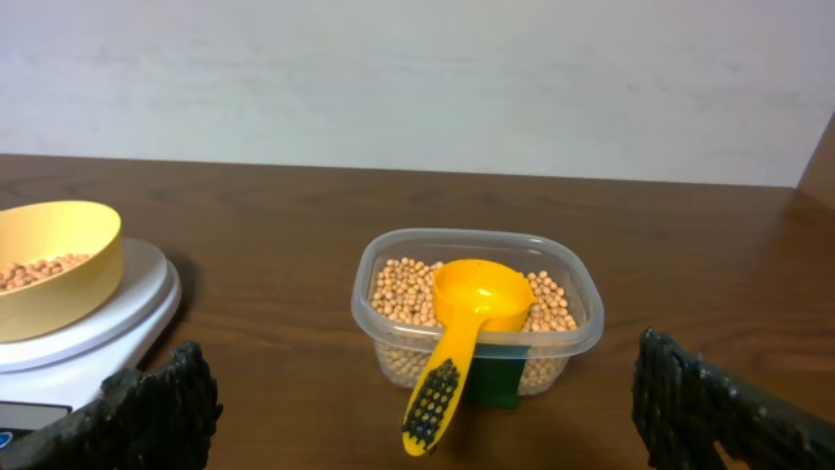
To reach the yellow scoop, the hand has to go right.
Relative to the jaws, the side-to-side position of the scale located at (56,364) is 23.1 centimeters left.
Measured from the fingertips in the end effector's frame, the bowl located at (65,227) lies 27.4 centimeters left, 6.2 centimeters down and 22.7 centimeters forward.
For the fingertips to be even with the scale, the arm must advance 13.7 centimeters.
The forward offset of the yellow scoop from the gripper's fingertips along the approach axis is 17.0 centimeters.
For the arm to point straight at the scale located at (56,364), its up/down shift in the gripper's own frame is 11.8 centimeters down.
